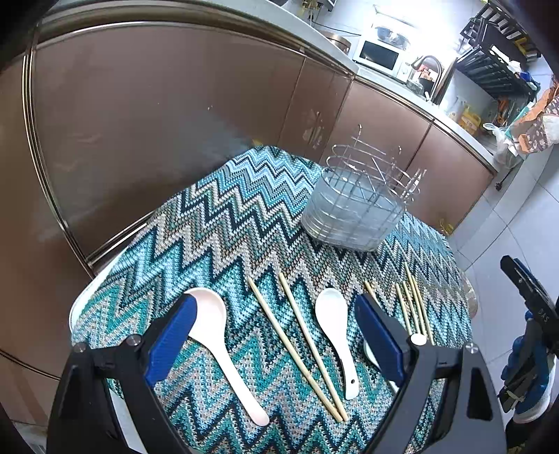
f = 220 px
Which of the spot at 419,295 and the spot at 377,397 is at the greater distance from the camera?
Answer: The spot at 419,295
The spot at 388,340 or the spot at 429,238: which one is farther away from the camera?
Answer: The spot at 429,238
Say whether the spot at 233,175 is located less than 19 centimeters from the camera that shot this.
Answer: No
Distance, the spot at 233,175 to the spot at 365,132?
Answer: 88.1 centimeters
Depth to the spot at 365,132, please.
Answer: 93.8 centimeters
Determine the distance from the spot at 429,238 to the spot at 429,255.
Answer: 8.1 centimeters
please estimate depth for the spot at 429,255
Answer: 38.6 centimeters
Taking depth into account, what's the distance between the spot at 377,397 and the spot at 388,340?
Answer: 18.2 centimeters
